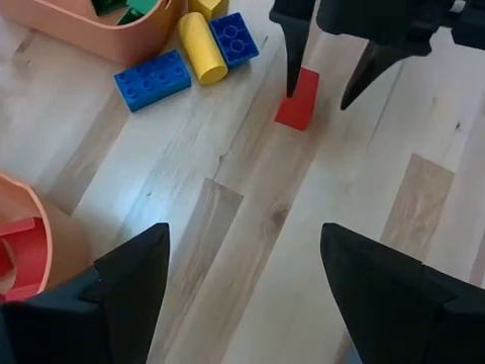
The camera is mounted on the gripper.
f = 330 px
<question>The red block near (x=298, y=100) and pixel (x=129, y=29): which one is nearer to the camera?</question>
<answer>Pixel (x=129, y=29)</answer>
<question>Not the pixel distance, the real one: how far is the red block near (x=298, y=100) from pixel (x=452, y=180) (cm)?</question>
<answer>16.9 cm</answer>
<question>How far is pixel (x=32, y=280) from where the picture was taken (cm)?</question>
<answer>24.5 cm</answer>
